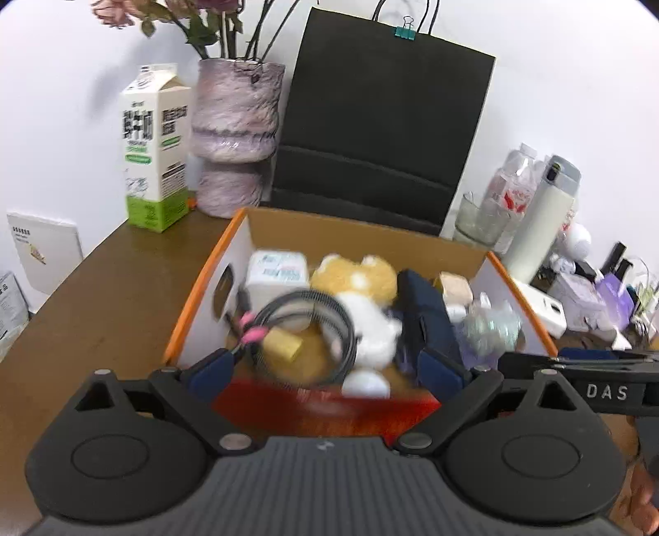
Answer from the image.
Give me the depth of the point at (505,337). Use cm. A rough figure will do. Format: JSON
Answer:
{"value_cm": 26}
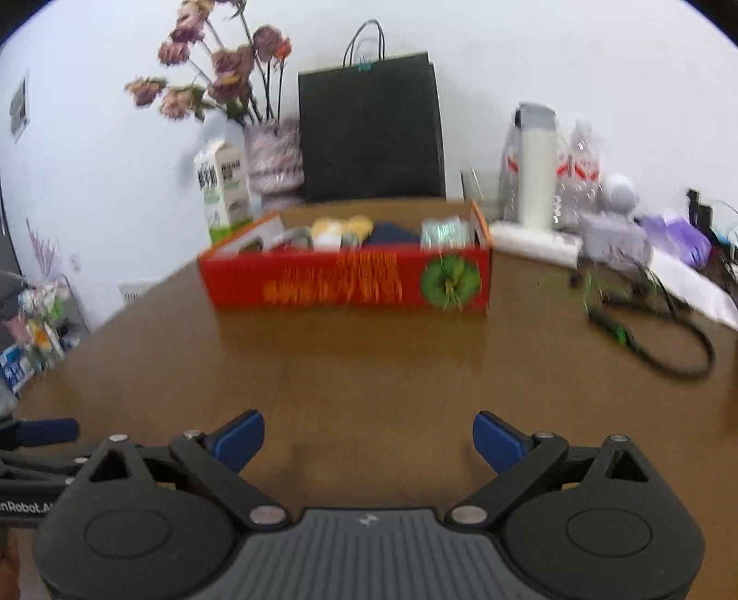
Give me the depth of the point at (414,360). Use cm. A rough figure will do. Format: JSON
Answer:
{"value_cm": 28}
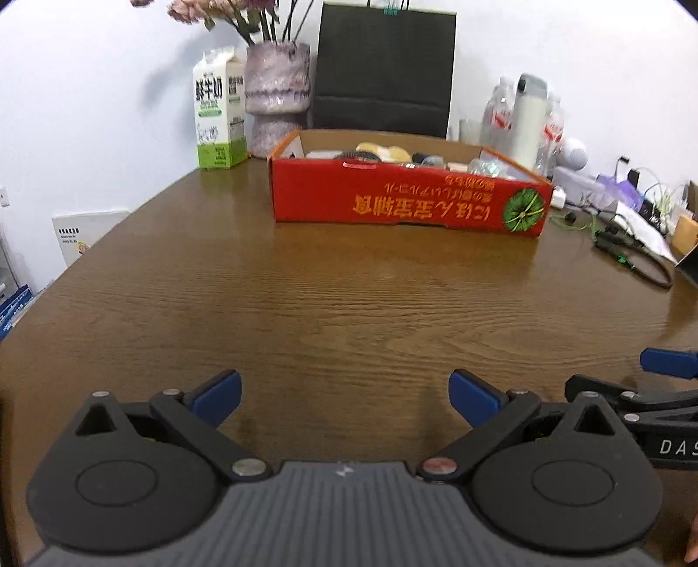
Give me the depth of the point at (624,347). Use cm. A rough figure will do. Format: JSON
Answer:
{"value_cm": 20}
